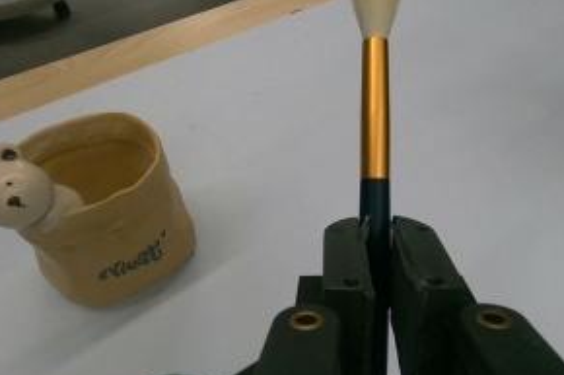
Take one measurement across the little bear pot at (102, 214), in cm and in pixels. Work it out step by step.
Actual span ≈ 9.7 cm
Edge pixels: (38, 133), (107, 306)
Span in the image = √((107 − 38)² + (306 − 133)²) = 186 px
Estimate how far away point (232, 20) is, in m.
0.464
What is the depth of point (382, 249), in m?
0.088
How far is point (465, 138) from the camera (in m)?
0.330
